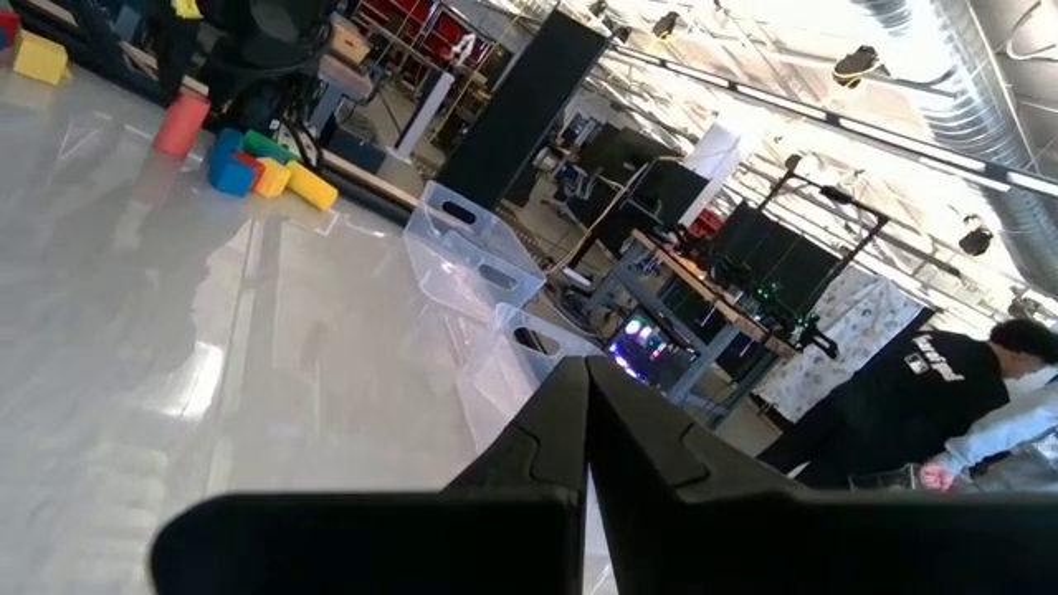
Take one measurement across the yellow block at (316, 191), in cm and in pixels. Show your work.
True size ≈ 5.3 cm
Endpoints: (292, 174), (332, 202)
Apparent size = √((332 − 292)² + (202 − 174)²) = 49 px
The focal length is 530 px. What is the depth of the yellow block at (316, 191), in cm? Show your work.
Distance from the camera = focal length × true size / apparent size = 530 × 5.3 / 49 = 57.3 cm
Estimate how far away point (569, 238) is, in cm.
478.9
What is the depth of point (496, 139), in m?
3.35
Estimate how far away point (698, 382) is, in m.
3.62
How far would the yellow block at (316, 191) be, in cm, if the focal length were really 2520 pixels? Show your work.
Distance from the camera = focal length × true size / apparent size = 2520 × 5.3 / 49 = 272.6 cm
